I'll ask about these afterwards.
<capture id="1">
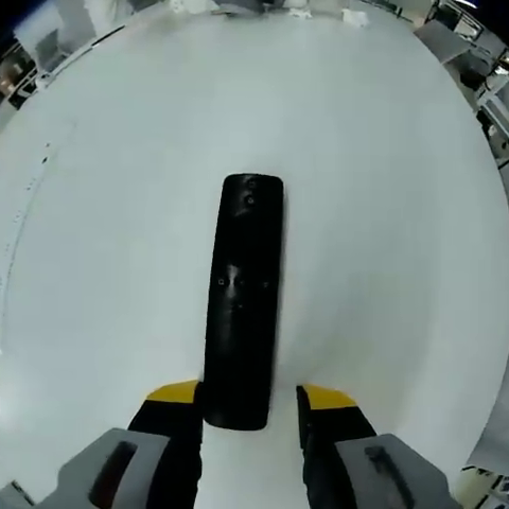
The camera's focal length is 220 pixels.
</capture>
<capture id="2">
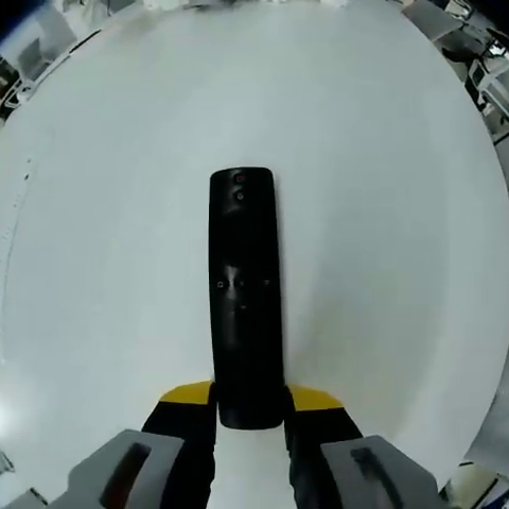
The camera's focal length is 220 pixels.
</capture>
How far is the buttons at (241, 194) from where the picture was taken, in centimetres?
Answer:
about 11.0 centimeters
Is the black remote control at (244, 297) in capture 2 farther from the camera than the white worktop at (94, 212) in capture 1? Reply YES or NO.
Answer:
NO
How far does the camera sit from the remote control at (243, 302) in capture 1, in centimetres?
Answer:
about 10.7 centimeters
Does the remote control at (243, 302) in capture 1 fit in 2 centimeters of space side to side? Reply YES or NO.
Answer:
NO
